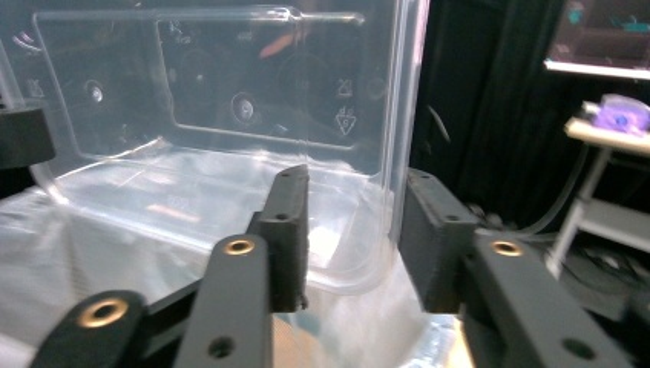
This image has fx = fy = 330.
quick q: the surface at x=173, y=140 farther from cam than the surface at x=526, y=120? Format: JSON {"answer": false}
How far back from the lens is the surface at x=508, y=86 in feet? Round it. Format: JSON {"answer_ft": 6}
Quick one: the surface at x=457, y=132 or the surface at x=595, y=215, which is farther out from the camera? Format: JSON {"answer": "surface at x=457, y=132"}
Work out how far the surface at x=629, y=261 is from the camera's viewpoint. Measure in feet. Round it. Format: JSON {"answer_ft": 5}
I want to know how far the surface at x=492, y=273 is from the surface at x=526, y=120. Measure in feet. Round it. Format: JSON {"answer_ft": 6}
